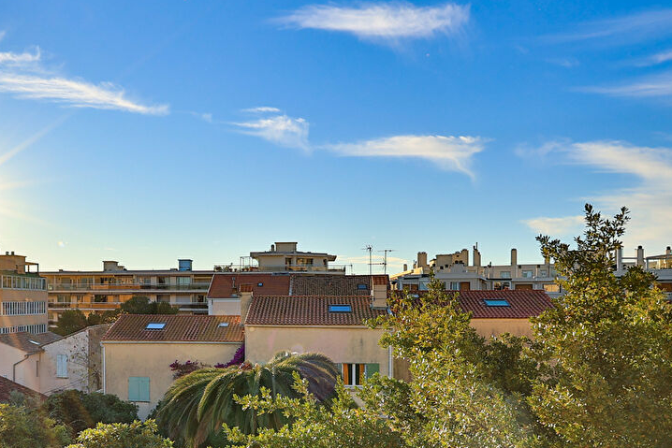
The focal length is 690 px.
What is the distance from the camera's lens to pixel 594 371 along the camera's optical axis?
658 cm

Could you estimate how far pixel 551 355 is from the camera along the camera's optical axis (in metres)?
7.21

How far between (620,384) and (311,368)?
13.6 metres

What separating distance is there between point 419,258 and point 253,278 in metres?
24.6

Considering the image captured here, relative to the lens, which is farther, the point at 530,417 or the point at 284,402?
the point at 284,402

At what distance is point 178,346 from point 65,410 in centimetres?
757

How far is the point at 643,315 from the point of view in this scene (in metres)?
6.80

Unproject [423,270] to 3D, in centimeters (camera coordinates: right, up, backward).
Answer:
(838, -508, -7355)

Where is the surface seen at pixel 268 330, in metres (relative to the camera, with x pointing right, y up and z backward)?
(-2.73, -4.23, -26.91)

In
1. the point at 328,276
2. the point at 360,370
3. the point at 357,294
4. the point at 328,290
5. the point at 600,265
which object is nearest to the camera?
the point at 600,265

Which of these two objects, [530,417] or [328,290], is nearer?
[530,417]

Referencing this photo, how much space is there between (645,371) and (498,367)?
2.61 m

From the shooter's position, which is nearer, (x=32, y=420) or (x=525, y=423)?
(x=525, y=423)

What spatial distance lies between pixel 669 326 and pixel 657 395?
77 cm

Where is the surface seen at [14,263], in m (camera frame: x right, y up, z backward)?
(-26.49, -3.05, -52.94)

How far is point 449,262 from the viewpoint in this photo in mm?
77523

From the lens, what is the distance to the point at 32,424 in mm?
14221

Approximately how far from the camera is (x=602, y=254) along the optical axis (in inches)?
298

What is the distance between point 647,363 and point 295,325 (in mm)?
20836

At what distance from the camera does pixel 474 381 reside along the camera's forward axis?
324 inches

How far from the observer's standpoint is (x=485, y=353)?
357 inches

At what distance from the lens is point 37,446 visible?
45.5 ft

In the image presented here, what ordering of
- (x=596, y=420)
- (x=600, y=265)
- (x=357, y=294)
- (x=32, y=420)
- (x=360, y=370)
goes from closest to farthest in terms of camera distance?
(x=596, y=420) → (x=600, y=265) → (x=32, y=420) → (x=360, y=370) → (x=357, y=294)
